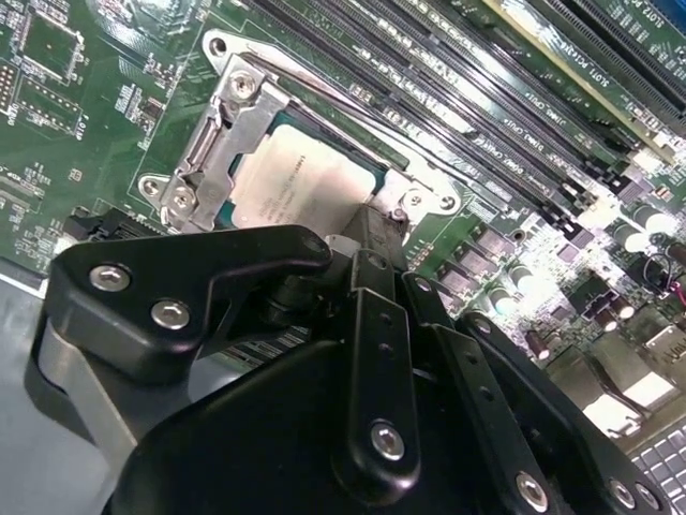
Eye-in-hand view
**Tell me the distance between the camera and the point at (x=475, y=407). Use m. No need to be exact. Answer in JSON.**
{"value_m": 0.08}

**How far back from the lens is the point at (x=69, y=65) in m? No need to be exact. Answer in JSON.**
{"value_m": 0.14}

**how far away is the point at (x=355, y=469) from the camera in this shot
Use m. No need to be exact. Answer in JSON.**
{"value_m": 0.06}

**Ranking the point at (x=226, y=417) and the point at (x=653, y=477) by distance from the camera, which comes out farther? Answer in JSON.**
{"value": "point at (x=653, y=477)"}

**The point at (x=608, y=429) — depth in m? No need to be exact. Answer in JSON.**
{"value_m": 0.17}

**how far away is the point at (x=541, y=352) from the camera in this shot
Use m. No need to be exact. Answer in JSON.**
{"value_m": 0.18}

